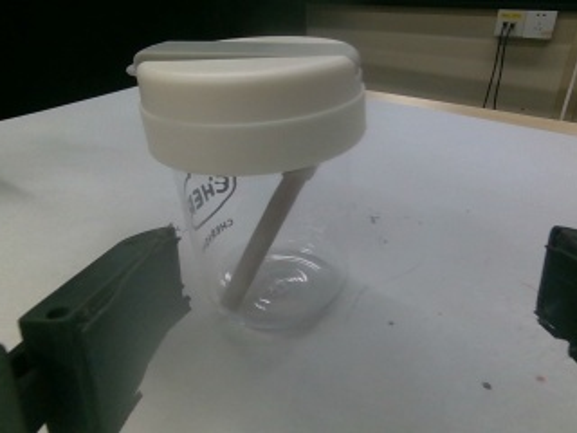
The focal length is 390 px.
Q1. Are the camera and point [509, 18] less than 50 centimetres apart? Return a boolean.
A1. False

Q2. So is point [4, 285] further from the camera than 43 centimetres, would you say? Return a boolean.
A2. False

Q3. How far does point [482, 287] lie from the point of view of this shot? No need to be exact. Don't use digits.
A3. Nineteen centimetres.

Q4. Work out how far point [534, 40] is from the camera's viewpoint. No need to be exact. Don't use digits.
A4. One hundred eighteen centimetres.

Q5. Compute the depth of point [105, 87] in camera coordinates. No need to be exact. Don't use digits.
A5. Eighty-seven centimetres.

Q6. For point [305, 121] and point [152, 336], whose distance to the camera is larger?
A6. Point [305, 121].

